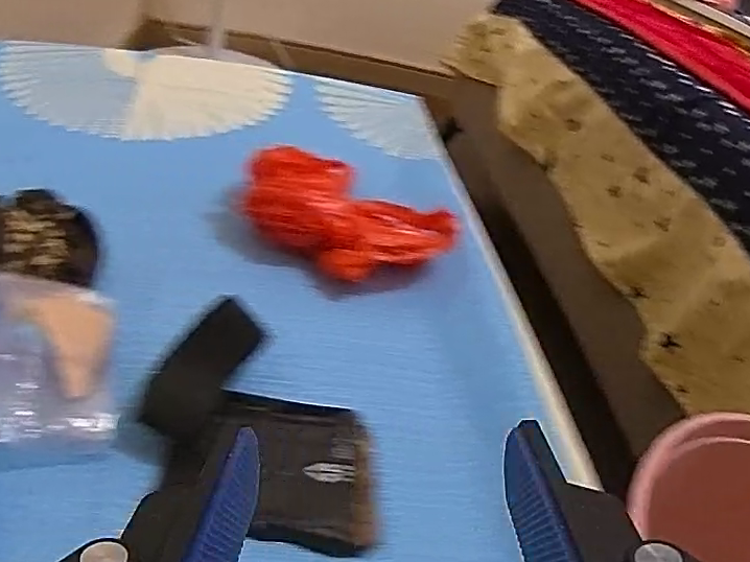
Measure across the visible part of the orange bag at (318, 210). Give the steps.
True size ≈ 10.8 cm
Opposite edges: (250, 179), (426, 260)
Size in pixels = sqrt((426 - 250)^2 + (260 - 179)^2) = 194 px
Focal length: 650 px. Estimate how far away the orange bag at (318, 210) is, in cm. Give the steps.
Depth = focal length * true size / size in pixels = 650 * 10.8 / 194 = 36.2 cm
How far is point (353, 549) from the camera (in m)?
0.220
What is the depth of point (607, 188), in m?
0.697
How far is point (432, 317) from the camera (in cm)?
34.6
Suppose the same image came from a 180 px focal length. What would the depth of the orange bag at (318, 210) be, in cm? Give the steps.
Depth = focal length * true size / size in pixels = 180 * 10.8 / 194 = 10.0 cm
